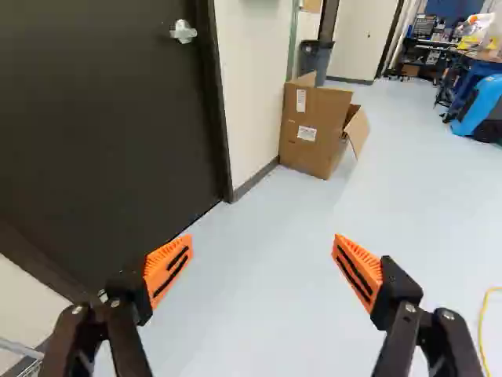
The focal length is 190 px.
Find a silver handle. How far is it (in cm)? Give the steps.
Position in the image: (183, 33)
Opposite edges: (174, 25), (192, 38)
Size in the image = sqrt((192 - 174)^2 + (38 - 25)^2) = 22 px
Physical size: about 8.5 cm
Distance = focal length * physical size / size in the image = 190 * 8.5 / 22 = 73.4 cm
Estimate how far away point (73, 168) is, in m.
0.601
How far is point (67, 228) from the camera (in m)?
0.640
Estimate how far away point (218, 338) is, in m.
0.707
